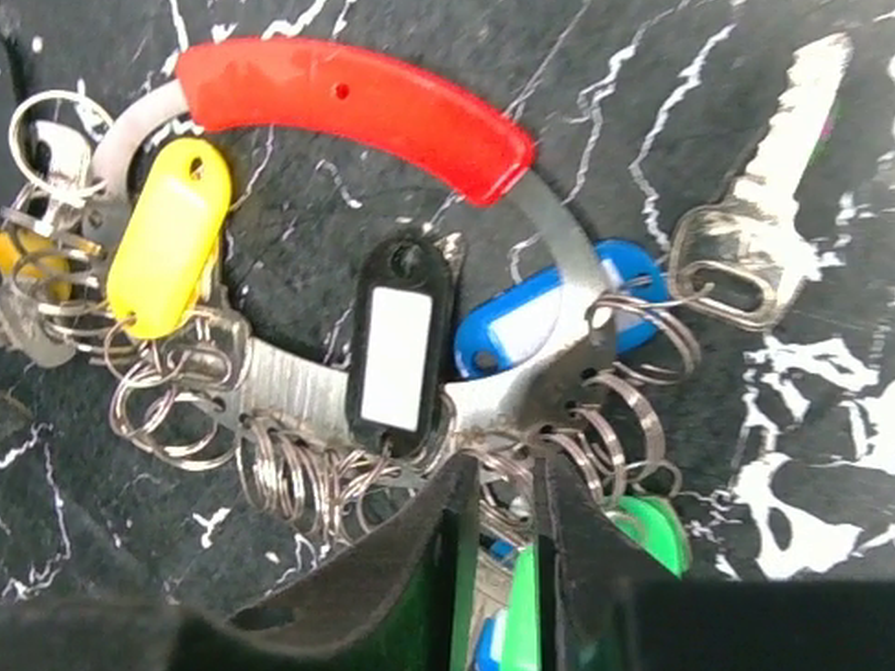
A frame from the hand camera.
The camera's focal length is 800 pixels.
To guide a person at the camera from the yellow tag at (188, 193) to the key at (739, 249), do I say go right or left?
Right
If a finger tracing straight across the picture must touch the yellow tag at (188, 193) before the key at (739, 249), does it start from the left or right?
Left
